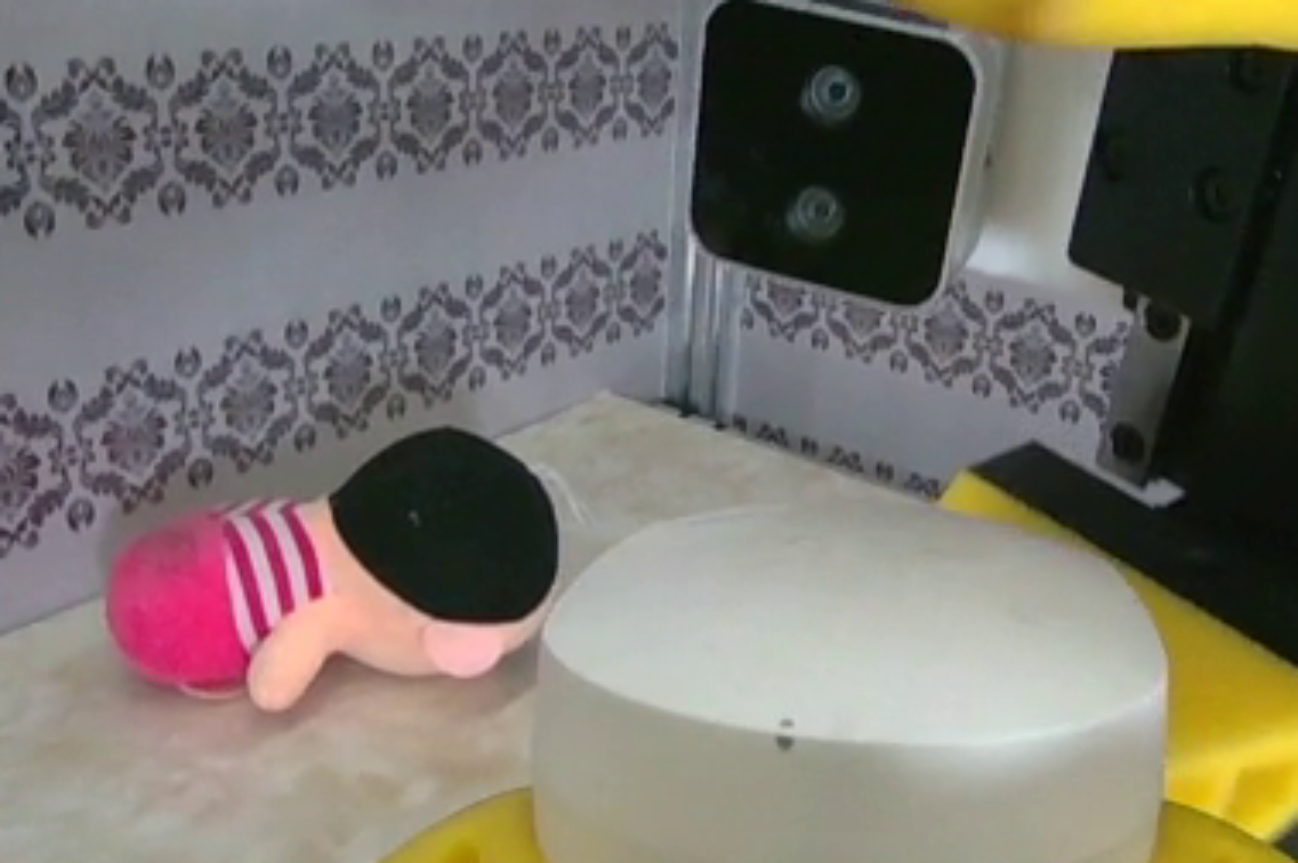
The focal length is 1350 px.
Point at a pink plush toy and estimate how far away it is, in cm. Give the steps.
Position in the image: (416, 573)
Edge pixels: (138, 667), (553, 516)
Apparent size = sqrt((553 - 138)^2 + (667 - 516)^2) = 442 px
True size ≈ 17.1 cm
Distance = focal length * true size / apparent size = 1350 * 17.1 / 442 = 52.2 cm
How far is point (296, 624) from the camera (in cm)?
53.2
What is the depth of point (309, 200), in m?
0.657
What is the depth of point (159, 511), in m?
0.628
